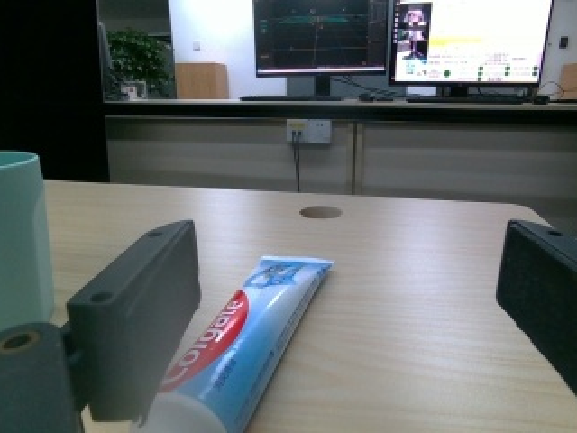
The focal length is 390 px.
In this picture, how far from the camera is pixel (130, 71), in meters?

2.33 m.

Along the viewing direction, how far away is pixel (527, 204), in meters?

1.41 m.

Does pixel (192, 69) appear closer to the camera than pixel (96, 237) in this picture? Return a boolean.

False

